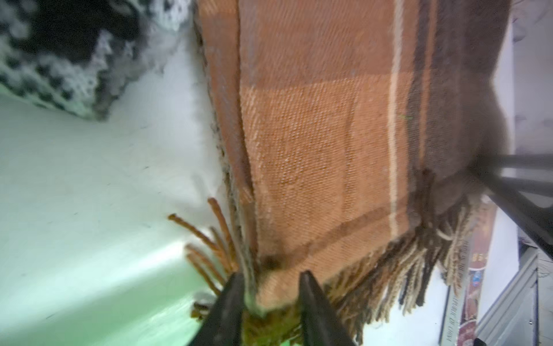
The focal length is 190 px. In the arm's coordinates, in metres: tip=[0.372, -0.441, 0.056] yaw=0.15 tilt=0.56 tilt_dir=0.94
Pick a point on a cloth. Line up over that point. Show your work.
Cloth: at (354, 97)
Where the gripper would land: (265, 265)
Error right in the picture ≈ 0.051 m
Error up in the picture ≈ 0.087 m
Picture right, in the arm's axes = (cos(yaw), sin(yaw)) = (cos(0.15), sin(0.15)) = (0.989, 0.149)
Picture up, in the arm's axes = (-sin(yaw), cos(yaw)) = (-0.149, 0.989)
Move = error right × picture right + error up × picture up = 0.051 × (0.989, 0.149) + 0.087 × (-0.149, 0.989) = (0.037, 0.094) m
Goal = tip + move = (0.372, -0.441) + (0.037, 0.094) = (0.409, -0.347) m
Distance to move = √(0.037² + 0.094²) = 0.101 m
Lined up to begin with (within 0.02 m)? 0.101 ≥ 0.02, so no
